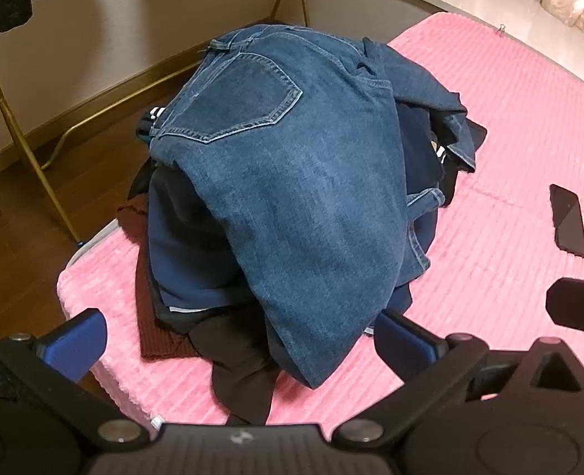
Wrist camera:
### Camera-to-brown knit range?
~48.2 centimeters

### Point to a navy garment, then give the depth in centimetres.
[177, 259], 47.0 centimeters

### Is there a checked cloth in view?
No

### Estimate how far from the lens the pink bed at [552, 137] is.
~81.8 centimeters

### Of pixel [446, 5] and pixel [126, 243], which one is farther from the camera?
Pixel [446, 5]

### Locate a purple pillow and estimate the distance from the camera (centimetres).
Not in view

